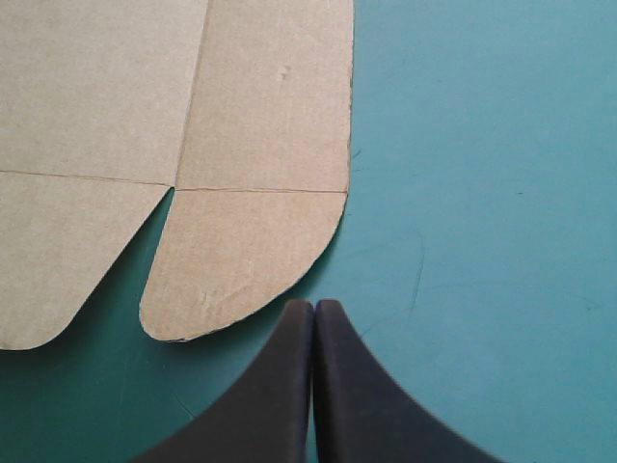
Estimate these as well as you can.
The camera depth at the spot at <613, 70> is 266 millimeters.
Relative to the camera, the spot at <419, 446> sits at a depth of 63 millimeters.
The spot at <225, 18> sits 306 millimeters from the camera.
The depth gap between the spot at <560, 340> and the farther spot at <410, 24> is 86 millimeters.
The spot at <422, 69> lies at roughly 277 millimeters from the camera.
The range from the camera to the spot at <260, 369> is 85 millimeters.
